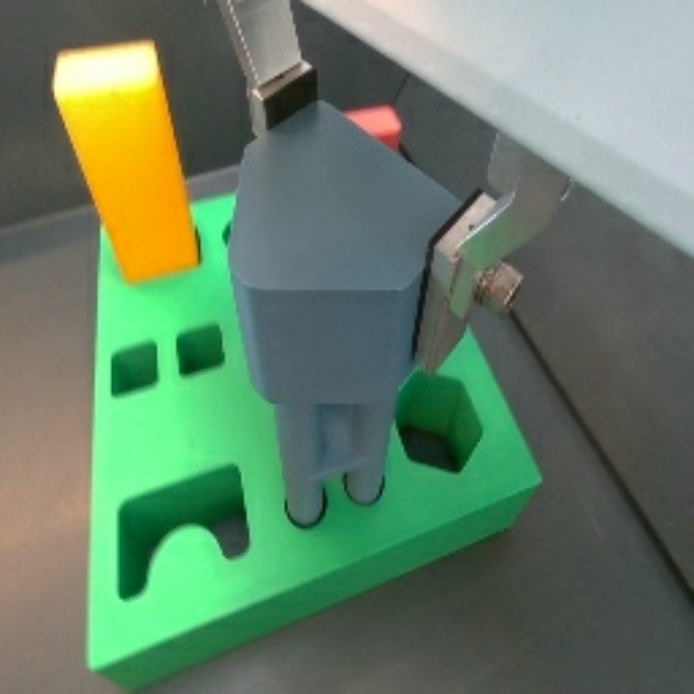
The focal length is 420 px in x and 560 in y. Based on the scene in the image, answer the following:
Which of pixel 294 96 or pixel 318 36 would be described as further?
pixel 318 36

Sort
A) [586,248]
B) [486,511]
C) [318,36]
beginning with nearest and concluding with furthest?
[486,511] → [586,248] → [318,36]

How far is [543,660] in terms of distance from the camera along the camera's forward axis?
0.232m

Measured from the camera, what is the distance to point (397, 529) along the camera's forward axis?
0.212m

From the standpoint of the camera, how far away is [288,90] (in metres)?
0.141

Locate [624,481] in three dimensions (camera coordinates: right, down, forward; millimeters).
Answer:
(189, 67, 277)

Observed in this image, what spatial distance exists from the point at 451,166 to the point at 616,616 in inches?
11.92

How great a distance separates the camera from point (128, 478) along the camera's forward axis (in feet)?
0.720

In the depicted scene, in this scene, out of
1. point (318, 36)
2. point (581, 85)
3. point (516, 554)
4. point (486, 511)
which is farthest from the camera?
point (318, 36)

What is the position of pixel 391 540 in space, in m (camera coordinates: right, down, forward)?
(0.026, 0.072, 0.210)

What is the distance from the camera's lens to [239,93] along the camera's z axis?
0.406 m

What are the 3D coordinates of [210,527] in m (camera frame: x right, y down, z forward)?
(-0.079, 0.082, 0.257)

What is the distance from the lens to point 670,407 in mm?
266

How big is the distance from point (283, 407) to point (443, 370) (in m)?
0.139

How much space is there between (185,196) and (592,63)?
24.7cm

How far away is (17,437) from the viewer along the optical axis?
0.926ft

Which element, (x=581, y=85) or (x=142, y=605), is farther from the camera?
(x=142, y=605)

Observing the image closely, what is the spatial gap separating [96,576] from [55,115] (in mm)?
309

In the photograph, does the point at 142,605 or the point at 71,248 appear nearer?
the point at 142,605

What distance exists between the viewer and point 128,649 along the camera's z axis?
0.599 ft

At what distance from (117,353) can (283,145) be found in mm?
178

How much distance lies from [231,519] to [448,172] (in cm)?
30.8

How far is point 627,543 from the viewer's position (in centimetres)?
26.5
